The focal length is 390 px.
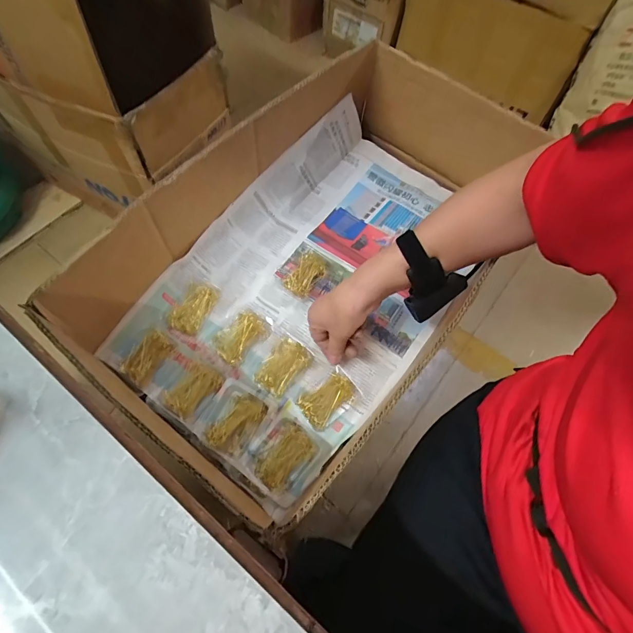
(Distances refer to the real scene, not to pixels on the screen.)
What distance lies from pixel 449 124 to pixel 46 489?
2.167ft

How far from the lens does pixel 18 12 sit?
72.9 cm

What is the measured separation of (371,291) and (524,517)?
0.824 ft

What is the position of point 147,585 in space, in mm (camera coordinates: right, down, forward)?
(-98, 155, 227)

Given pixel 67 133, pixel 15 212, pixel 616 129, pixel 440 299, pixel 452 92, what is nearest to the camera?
pixel 616 129

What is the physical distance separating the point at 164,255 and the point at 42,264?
0.979m

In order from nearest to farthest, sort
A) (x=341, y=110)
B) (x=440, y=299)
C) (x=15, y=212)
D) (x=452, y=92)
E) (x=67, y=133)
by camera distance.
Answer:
(x=440, y=299)
(x=452, y=92)
(x=341, y=110)
(x=67, y=133)
(x=15, y=212)

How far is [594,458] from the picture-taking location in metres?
0.218

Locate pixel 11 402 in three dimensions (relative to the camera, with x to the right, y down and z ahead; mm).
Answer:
(-208, 58, 268)

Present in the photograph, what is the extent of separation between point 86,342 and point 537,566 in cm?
51.4

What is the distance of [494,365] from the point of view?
111.6 cm

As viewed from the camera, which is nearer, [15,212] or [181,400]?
[181,400]

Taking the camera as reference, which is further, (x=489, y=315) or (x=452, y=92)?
(x=489, y=315)

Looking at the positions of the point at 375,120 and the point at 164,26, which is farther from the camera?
the point at 164,26

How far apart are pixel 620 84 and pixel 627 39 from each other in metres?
0.103

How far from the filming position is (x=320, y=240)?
2.021 feet

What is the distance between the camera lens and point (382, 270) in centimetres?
41.0

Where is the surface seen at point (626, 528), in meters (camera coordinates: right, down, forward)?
(0.160, 0.110, 0.203)

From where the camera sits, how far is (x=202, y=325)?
552 mm

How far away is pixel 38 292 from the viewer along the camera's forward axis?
1.256ft

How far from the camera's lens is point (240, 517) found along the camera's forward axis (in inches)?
12.12

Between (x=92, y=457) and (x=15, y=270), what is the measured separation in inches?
49.94

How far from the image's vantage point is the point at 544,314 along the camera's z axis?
43.62 inches
